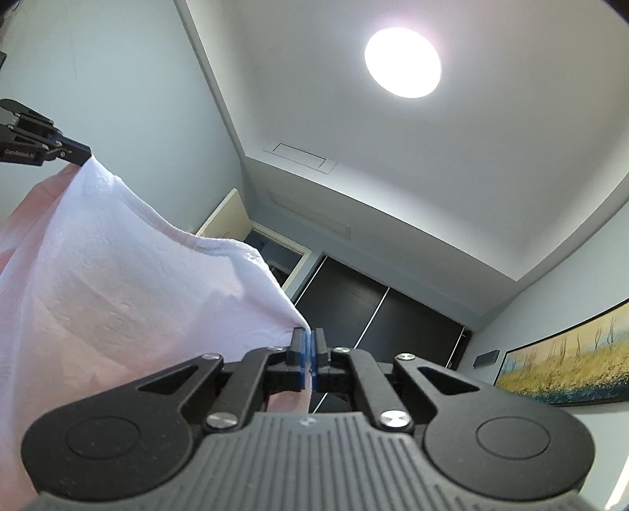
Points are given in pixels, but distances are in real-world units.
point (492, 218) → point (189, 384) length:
221 cm.
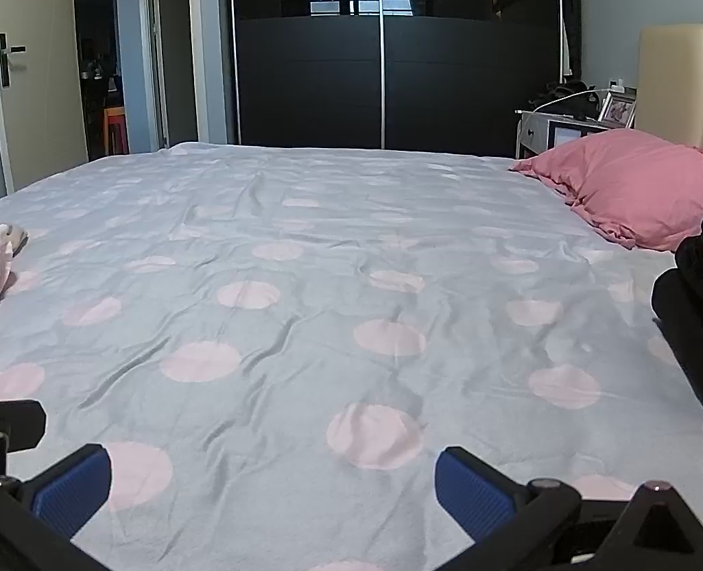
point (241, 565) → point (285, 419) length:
13 cm.
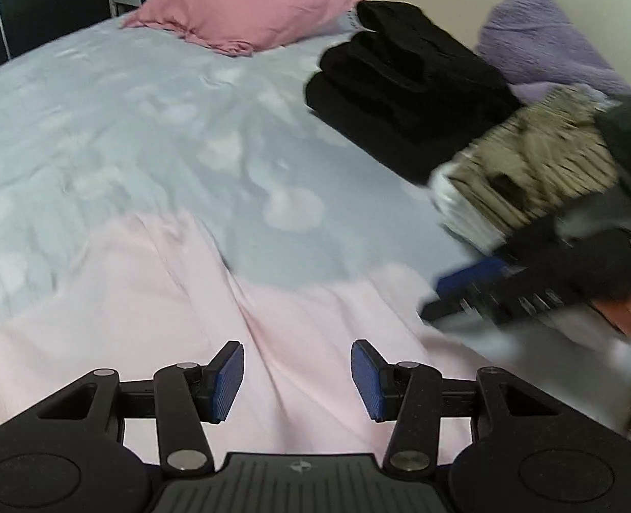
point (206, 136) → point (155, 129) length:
9 cm.
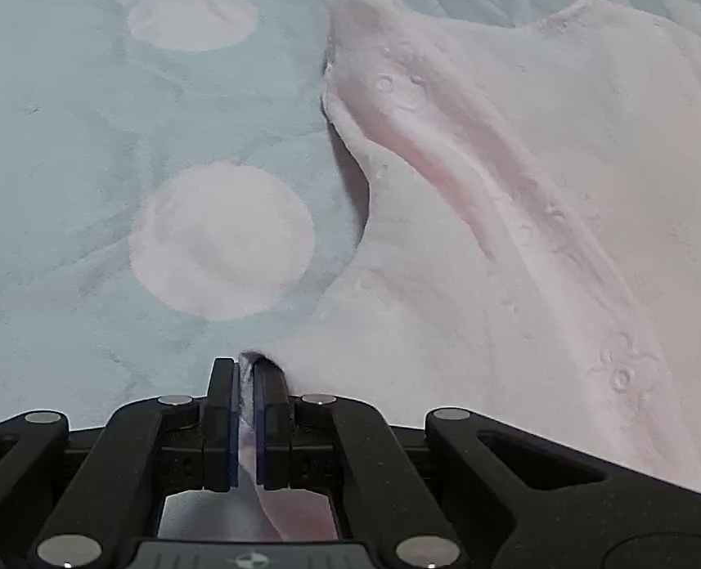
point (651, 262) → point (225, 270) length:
21 cm.
